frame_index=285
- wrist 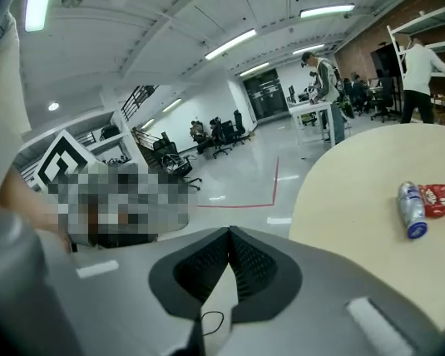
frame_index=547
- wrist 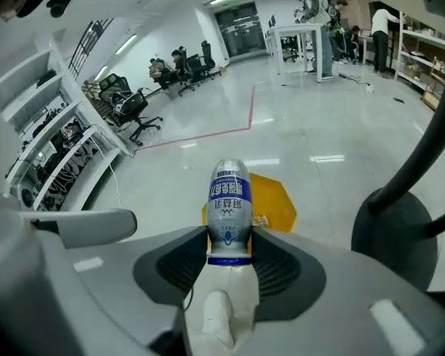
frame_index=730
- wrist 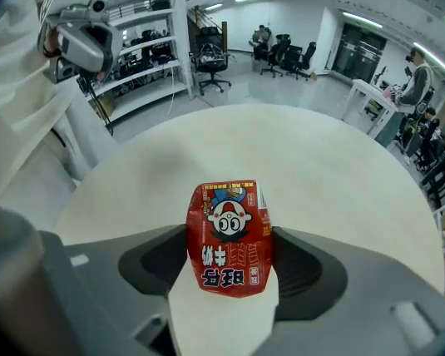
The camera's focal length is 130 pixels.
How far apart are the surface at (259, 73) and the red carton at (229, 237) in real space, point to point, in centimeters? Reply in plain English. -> Estimated: 413 cm.
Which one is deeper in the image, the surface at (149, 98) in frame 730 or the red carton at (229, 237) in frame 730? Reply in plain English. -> It's the surface at (149, 98) in frame 730.
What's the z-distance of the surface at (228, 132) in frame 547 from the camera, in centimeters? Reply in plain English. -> Estimated at 102 cm.
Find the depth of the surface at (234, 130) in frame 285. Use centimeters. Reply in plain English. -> Somewhere near 446 cm.
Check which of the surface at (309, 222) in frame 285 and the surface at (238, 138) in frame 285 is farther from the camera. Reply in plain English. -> Looks like the surface at (238, 138) in frame 285.
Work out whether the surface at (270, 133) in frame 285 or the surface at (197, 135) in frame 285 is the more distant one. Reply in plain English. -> The surface at (197, 135) in frame 285.
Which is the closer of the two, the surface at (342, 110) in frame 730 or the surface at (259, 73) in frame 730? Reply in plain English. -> That would be the surface at (342, 110) in frame 730.
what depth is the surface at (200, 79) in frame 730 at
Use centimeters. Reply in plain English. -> Somewhere near 224 cm.
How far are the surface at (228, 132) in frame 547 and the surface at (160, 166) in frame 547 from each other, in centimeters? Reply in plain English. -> The distance is about 68 cm.
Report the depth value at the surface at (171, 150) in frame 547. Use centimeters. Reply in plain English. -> 118 cm, roughly.
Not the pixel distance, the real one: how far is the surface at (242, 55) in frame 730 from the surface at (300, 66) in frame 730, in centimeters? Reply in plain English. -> I get 255 cm.
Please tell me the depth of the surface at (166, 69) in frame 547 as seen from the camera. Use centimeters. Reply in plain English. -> 244 cm or so.
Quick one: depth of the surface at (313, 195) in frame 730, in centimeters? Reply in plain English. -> Somewhere near 16 cm.
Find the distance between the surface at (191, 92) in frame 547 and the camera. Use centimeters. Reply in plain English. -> 276 cm, roughly.
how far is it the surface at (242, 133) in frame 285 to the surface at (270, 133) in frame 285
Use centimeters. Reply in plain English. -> Somewhere around 98 cm.
